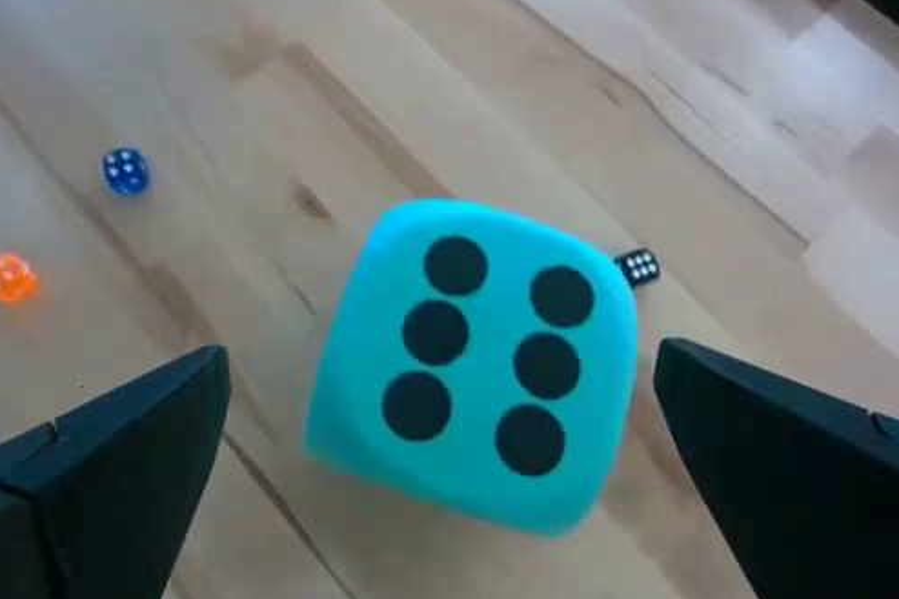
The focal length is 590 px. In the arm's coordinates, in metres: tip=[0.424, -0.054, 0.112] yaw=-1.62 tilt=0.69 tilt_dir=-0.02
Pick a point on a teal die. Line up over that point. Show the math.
Teal die: at (472, 365)
Spot straight below the gripper: (447, 403)
Gap right in the image ~ 0.007 m
Gap up in the image ~ 0.009 m
Image right, in the arm's axes = (cos(yaw), sin(yaw)) = (cos(-1.62), sin(-1.62)) = (-0.049, -0.999)
Image up, in the arm's axes = (-sin(yaw), cos(yaw)) = (0.999, -0.049)
Move = gap right * image right + gap up * image up = 0.007 * (-0.049, -0.999) + 0.009 * (0.999, -0.049) = (0.009, -0.007) m
New position = tip + move = (0.424, -0.054) + (0.009, -0.007) = (0.433, -0.061) m
Distance to move = sqrt(0.009**2 + (-0.007)**2) = 0.011 m
Lined up to begin with (within 0.02 m)? 0.011 < 0.02, so yes
